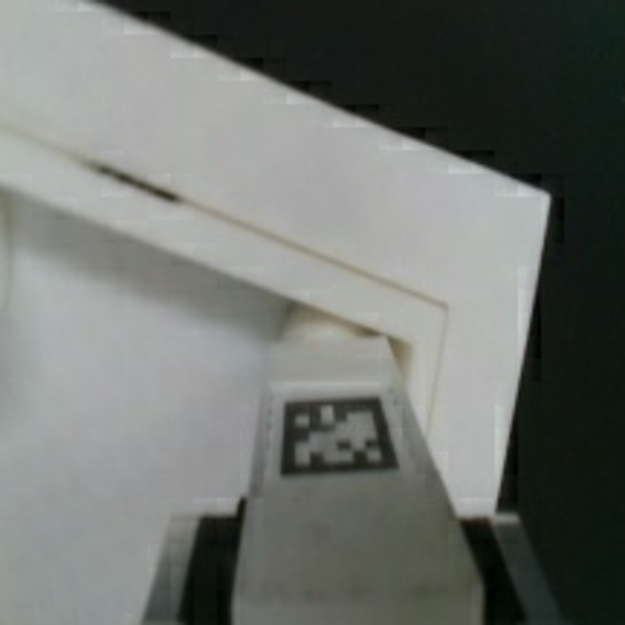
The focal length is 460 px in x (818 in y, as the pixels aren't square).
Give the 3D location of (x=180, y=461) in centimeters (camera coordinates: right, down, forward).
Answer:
(-4.4, 2.8, 15.4)

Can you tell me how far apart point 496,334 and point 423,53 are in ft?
0.170

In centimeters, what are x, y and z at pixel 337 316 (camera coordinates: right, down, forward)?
(0.7, 0.1, 12.1)

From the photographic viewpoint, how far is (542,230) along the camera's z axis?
0.114 metres

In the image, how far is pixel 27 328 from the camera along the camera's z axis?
14.9cm

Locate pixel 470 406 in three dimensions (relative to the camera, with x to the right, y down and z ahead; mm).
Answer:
(41, 14, 120)

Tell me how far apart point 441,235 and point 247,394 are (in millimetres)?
69

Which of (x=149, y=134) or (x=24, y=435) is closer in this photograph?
(x=149, y=134)

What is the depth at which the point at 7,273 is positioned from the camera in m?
0.145

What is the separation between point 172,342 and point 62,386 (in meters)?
0.038

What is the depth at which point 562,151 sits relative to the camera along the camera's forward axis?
13.8 centimetres

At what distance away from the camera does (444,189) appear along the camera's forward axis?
0.373 feet

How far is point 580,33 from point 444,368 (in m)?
0.071

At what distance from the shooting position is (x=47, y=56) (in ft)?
0.368

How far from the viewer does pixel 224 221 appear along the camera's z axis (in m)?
0.117

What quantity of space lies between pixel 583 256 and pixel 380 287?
0.071 meters

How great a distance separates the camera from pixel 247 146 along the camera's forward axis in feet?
0.372

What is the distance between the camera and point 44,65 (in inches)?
4.43

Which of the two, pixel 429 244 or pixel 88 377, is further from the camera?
pixel 88 377
